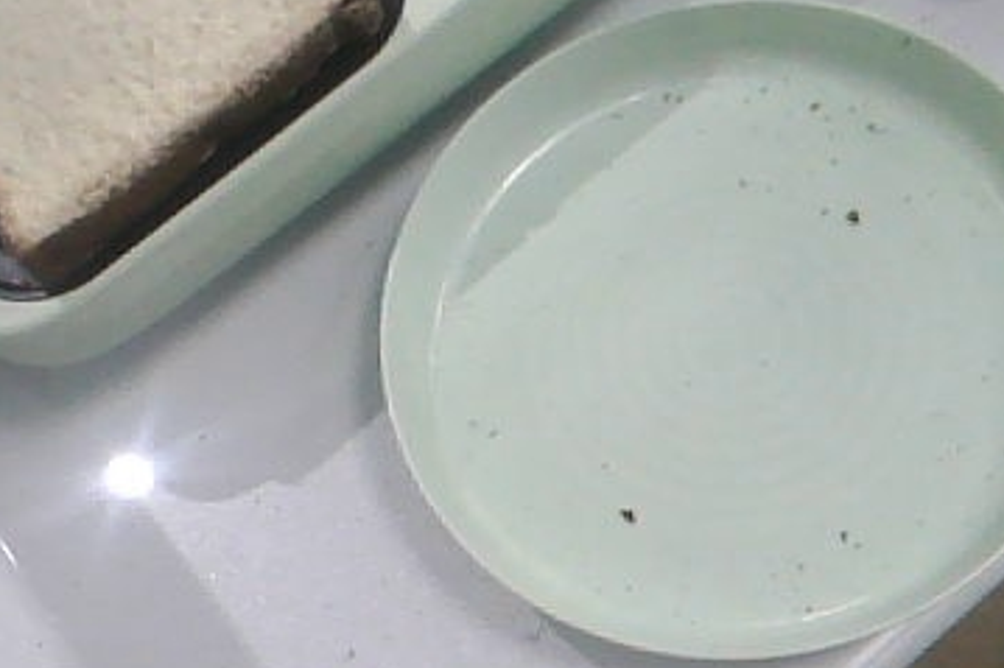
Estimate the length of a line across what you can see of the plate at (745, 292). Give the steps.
True size ≈ 18.0 cm
Edge pixels: (641, 23), (846, 638)
Size in pixels = √((846 - 641)² + (638 - 23)²) = 648 px
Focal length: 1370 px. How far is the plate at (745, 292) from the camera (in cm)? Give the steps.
Distance = focal length · true size / size in pixels = 1370 · 18.0 / 648 = 38.1 cm
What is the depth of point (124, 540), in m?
0.38
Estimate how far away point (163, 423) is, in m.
0.39
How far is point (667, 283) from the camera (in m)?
0.38
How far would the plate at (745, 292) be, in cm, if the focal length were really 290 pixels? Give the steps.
Distance = focal length · true size / size in pixels = 290 · 18.0 / 648 = 8.1 cm
